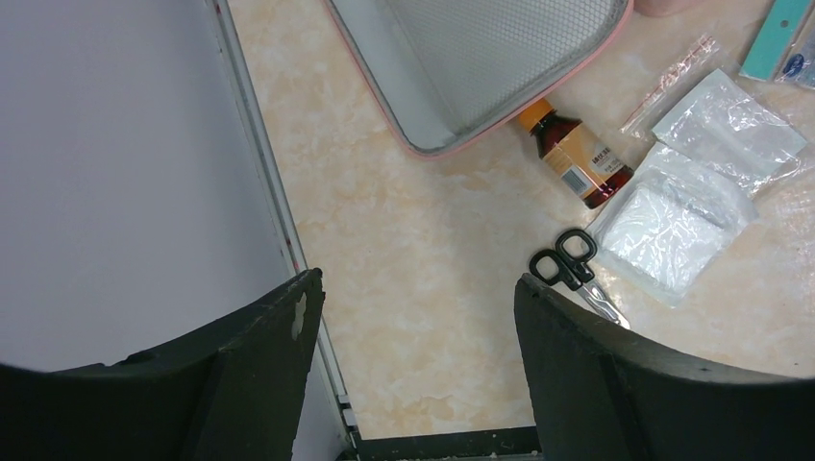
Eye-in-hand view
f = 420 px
Which direction, left or right, aligns the end effector with the brown bottle?
right
what depth is the brown bottle at
Report lengths in cm. Digits only.
32.3
